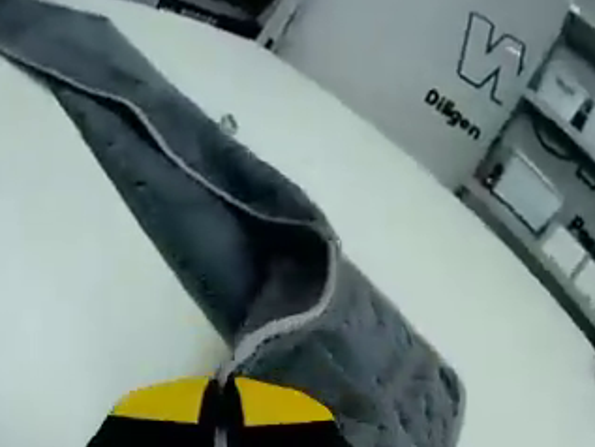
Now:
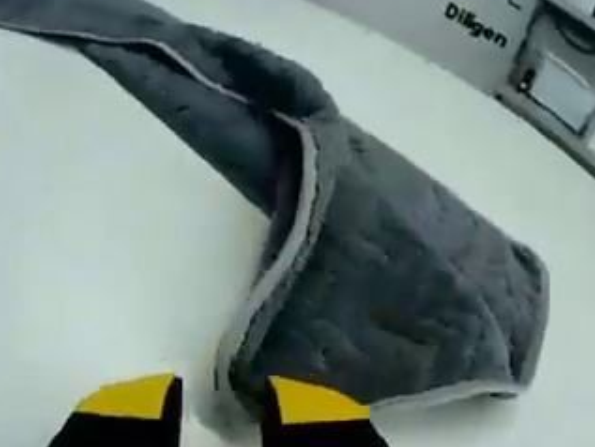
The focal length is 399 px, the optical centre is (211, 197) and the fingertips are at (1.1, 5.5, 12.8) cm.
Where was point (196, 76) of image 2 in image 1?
[164, 149]
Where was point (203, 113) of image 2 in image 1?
[162, 193]
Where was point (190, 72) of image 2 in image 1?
[159, 144]
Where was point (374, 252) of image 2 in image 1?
[321, 348]
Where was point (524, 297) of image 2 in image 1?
[440, 421]
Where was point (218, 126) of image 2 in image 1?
[175, 209]
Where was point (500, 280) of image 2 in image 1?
[420, 400]
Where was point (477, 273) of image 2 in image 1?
[399, 390]
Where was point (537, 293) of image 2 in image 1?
[453, 418]
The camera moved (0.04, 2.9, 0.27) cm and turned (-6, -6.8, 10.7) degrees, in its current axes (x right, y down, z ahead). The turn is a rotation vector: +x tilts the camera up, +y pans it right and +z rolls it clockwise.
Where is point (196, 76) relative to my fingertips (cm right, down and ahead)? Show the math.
Match in image 1: (164, 149)
Lens distortion: too large to triangulate
Estimated depth ≈ 31.5 cm
Right of the camera ≈ -1.2 cm
Down from the camera ≈ -10.0 cm
From the fingertips = (right, down, depth) - fingertips = (-1.2, -10.0, 31.5) - (1.1, 5.5, 12.8) = (-2.3, -15.5, 18.7) cm
Is that point where the fingertips would close? no
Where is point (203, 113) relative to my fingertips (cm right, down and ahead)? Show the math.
Match in image 1: (162, 193)
Lens distortion: small
Corrected for the turn = (162, 193) rotated by (6, 6.8, -10.7) degrees = (205, 156)
Shift in y = 156 - 113 = 43 px
Pixels from centre = 156 - 197 = -41 px
Depth = (focal length × move down - pixels from centre × move ahead) / shift = (399 × 2.9 - (-41) × 0.27) / 43 = (1157.1 - (-11.07)) / 43 = 1168.17 / 43 = 27.2 cm
Right of the camera = (x - centre x) × depth / focal length = (203 - 211) × 27.2 / 399 = -0.5 cm
Down from the camera = (y - centre y) × depth / focal length = (113 - 197) × 27.2 / 399 = -5.7 cm
From the fingertips = (right, down, depth) - fingertips = (-0.5, -5.7, 27.2) - (1.1, 5.5, 12.8) = (-1.6, -11.2, 14.4) cm
Is that point where the fingertips would close? no
